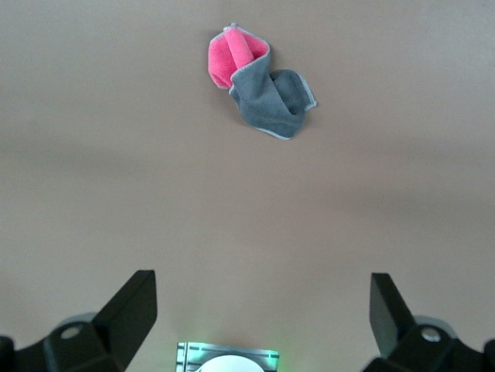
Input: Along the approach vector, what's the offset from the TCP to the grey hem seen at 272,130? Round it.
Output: 17 inches.
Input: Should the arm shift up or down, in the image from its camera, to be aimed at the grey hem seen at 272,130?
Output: Up.
